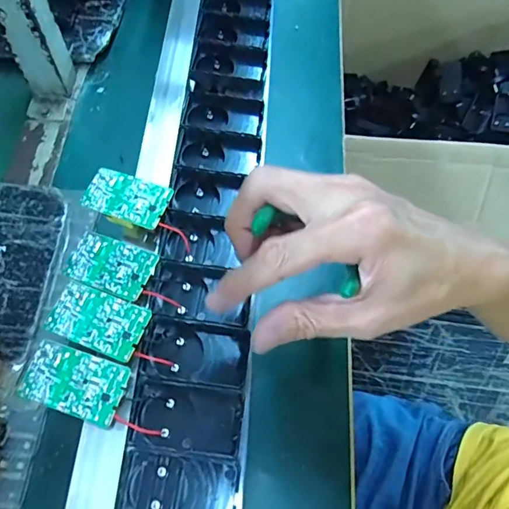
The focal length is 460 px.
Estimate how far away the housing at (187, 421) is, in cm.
30.5
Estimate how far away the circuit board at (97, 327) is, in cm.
30.2
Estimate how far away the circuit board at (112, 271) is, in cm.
31.9
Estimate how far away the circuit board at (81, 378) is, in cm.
28.8
